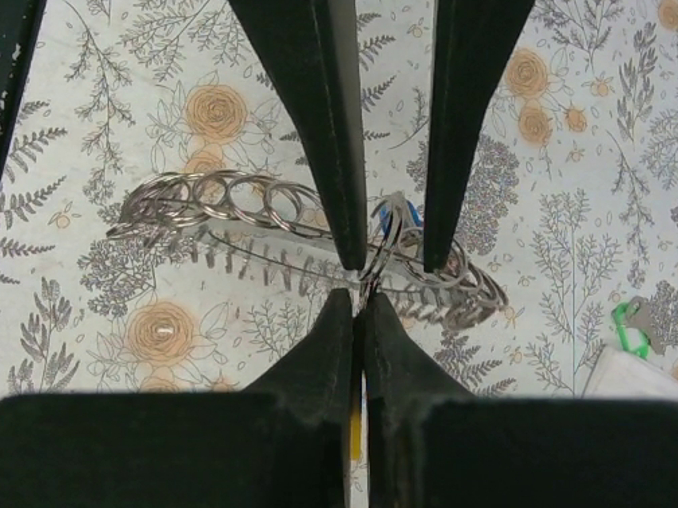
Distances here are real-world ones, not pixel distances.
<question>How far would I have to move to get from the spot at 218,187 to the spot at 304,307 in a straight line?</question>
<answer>9.7 cm</answer>
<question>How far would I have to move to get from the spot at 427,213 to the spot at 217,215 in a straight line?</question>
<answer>25.7 cm</answer>
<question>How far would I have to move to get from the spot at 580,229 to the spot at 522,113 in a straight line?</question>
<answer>10.2 cm</answer>
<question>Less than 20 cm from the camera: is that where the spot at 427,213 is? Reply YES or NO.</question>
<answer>YES</answer>
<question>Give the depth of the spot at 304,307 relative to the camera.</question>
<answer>35.6 cm</answer>
